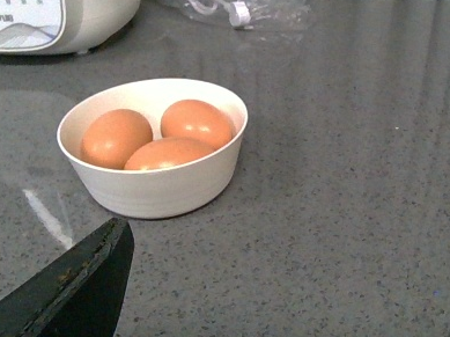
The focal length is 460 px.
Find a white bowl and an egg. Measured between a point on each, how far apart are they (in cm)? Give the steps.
White bowl: pixel (167, 192), depth ≈ 25.7 cm
Egg: pixel (120, 130), depth ≈ 29.0 cm
Gap across the image ≈ 5.1 cm
Depth gap = 29.0 − 25.7 = 3.3 cm
Distance = √(gap across the image² + depth gap²) = √(5.1² + 3.3²) = 6.1 cm
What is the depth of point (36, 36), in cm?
45.3
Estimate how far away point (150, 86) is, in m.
0.336
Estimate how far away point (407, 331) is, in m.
0.214
